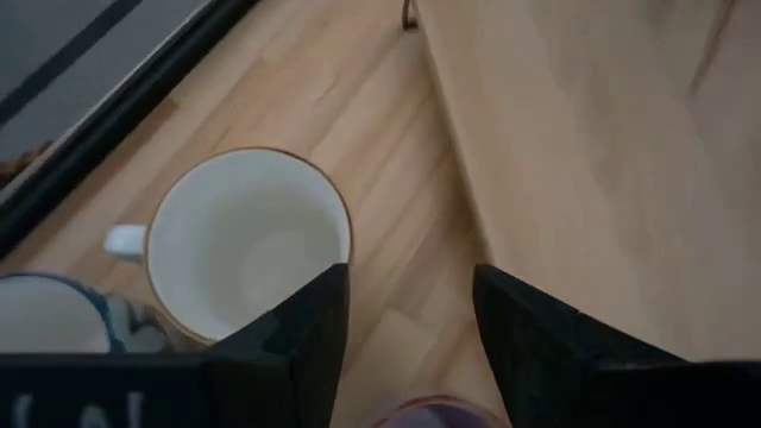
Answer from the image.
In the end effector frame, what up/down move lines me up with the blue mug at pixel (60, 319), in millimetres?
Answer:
Just 47 millimeters down.
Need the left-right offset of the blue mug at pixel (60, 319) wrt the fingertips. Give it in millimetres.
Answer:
For the blue mug at pixel (60, 319): 157 millimeters to the left.
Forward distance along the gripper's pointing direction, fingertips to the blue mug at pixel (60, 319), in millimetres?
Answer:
50 millimeters from the fingertips.
